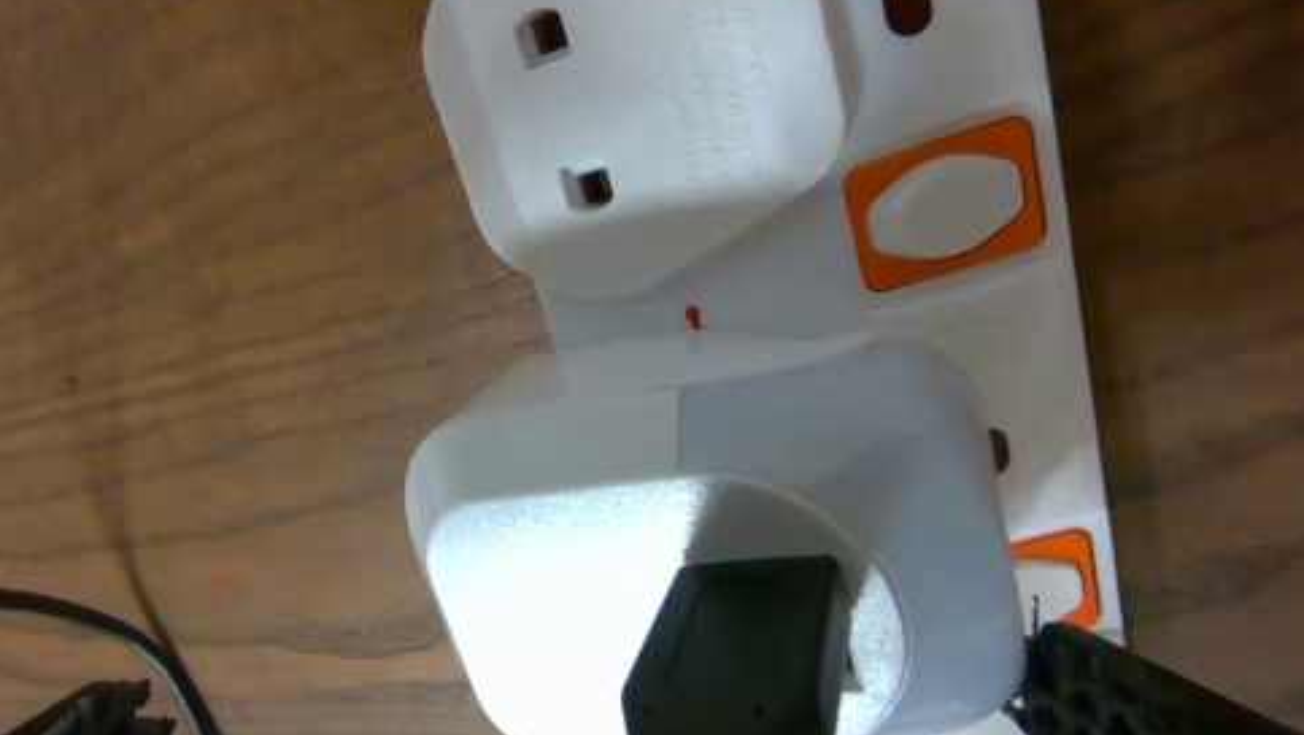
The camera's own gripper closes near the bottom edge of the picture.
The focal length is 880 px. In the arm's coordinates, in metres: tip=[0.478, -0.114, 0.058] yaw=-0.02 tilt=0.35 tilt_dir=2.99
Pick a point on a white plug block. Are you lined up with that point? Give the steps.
White plug block: pixel (630, 68)
Where the gripper would land: (574, 671)
Error right in the image ≈ -0.003 m
Error up in the image ≈ 0.066 m
Image right, in the arm's axes = (cos(yaw), sin(yaw)) = (cos(-0.02), sin(-0.02)) = (1.000, -0.020)
Image up, in the arm's axes = (-sin(yaw), cos(yaw)) = (0.020, 1.000)
Move = error right × image right + error up × image up = -0.003 × (1.000, -0.020) + 0.066 × (0.020, 1.000) = (-0.002, 0.066) m
Goal = tip + move = (0.478, -0.114) + (-0.002, 0.066) = (0.476, -0.048) m
Length of the move = √((-0.002)² + 0.066²) = 0.066 m
Lined up (within 0.02 m)? 0.066 ≥ 0.02, so no
